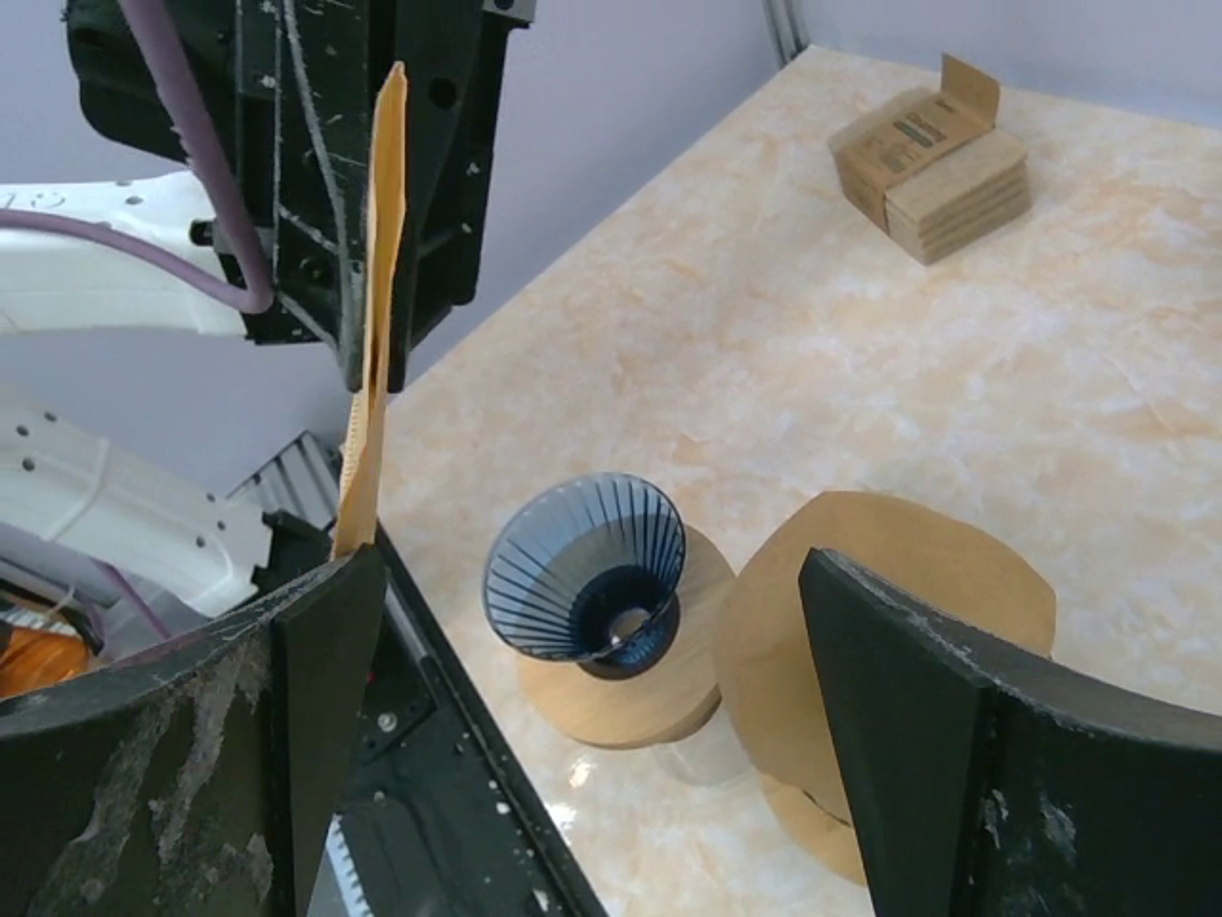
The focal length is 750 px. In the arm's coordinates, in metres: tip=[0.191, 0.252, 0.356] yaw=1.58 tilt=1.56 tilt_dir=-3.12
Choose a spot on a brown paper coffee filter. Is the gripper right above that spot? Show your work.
Brown paper coffee filter: at (940, 558)
Spot straight below the gripper: (737, 743)
Offset right in the picture ≈ 0.072 m
Offset up in the picture ≈ 0.048 m
Picture right, in the arm's axes = (cos(yaw), sin(yaw)) = (cos(1.58), sin(1.58)) = (-0.009, 1.000)
Picture up, in the arm's axes = (-sin(yaw), cos(yaw)) = (-1.000, -0.009)
Move = offset right × picture right + offset up × picture up = 0.072 × (-0.009, 1.000) + 0.048 × (-1.000, -0.009) = (-0.049, 0.072) m
Target = tip + move = (0.191, 0.252) + (-0.049, 0.072) = (0.142, 0.324) m
Length of the move = √((-0.049)² + 0.072²) = 0.087 m
Lined up (within 0.02 m)? 0.087 ≥ 0.02, so no
